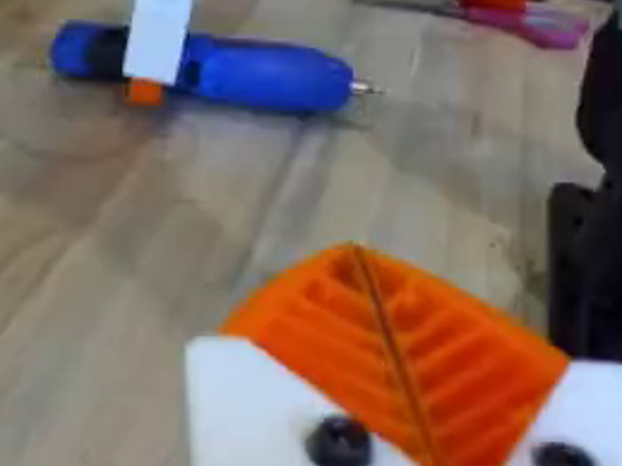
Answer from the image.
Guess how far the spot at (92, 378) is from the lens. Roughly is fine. 38cm
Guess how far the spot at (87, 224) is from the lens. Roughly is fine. 47cm
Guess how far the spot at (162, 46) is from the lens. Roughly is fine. 55cm
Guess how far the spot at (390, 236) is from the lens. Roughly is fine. 51cm
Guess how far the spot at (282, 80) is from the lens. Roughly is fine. 58cm
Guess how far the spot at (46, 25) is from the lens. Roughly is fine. 67cm
